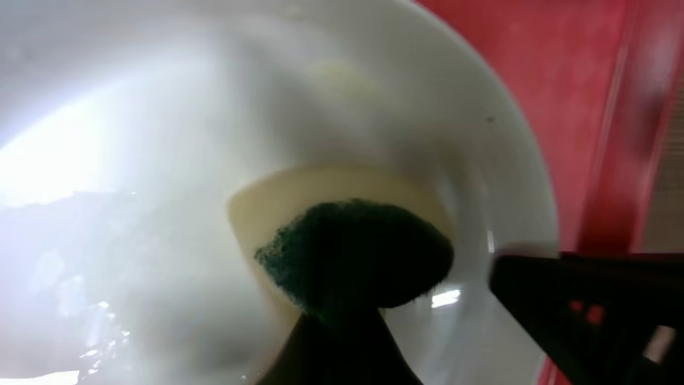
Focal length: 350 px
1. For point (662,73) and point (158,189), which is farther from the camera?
point (662,73)
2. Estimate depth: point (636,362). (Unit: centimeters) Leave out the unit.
9.4
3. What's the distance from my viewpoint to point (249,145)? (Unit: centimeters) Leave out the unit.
8.5
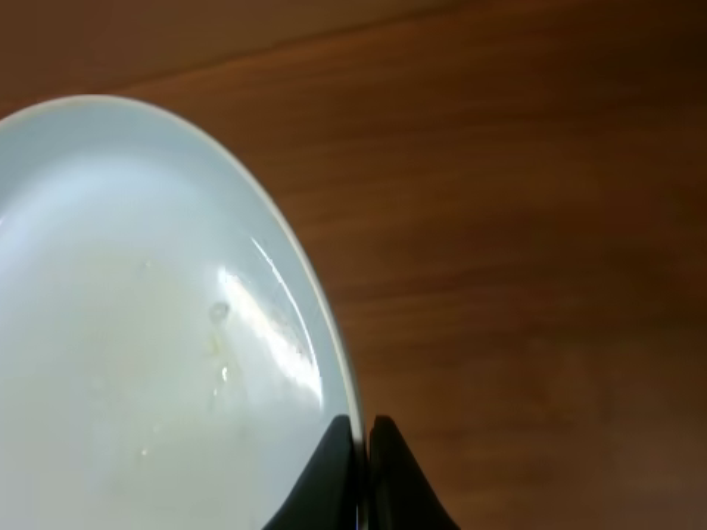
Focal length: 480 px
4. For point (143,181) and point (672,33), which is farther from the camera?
point (672,33)
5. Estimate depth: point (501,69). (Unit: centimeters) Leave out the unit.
36.9
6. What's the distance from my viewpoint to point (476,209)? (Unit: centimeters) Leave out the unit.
35.1
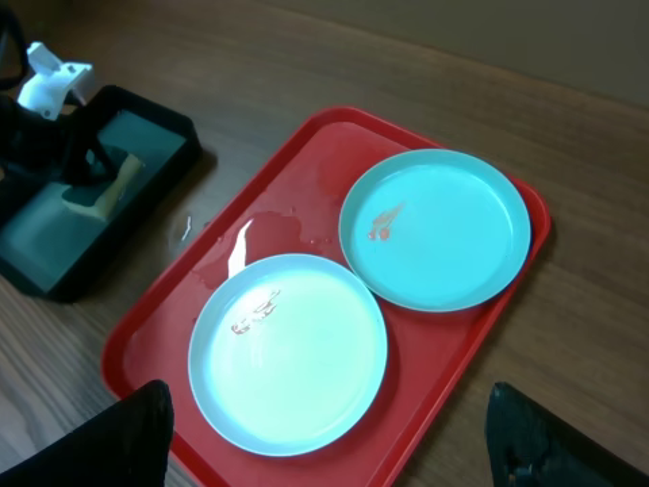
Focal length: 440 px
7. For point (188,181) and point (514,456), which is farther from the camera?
point (188,181)
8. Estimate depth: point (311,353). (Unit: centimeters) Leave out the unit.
40.8
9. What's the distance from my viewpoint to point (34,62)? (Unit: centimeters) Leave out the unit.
43.9
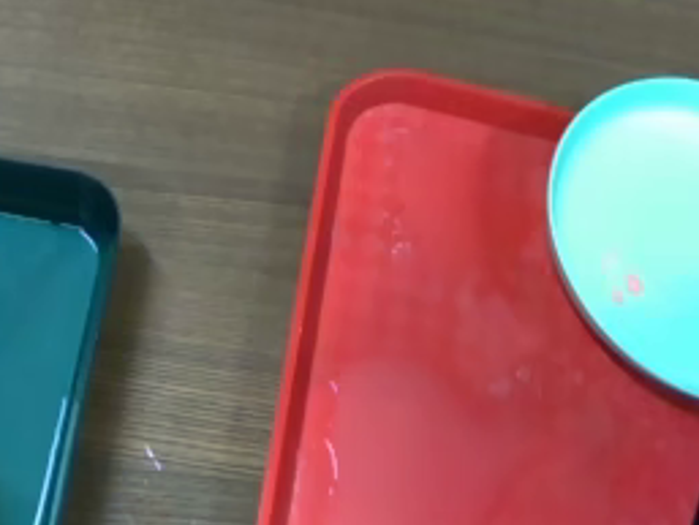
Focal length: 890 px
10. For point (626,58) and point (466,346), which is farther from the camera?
point (626,58)
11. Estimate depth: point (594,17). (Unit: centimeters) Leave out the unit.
57.5
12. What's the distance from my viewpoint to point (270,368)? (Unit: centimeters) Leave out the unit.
41.6
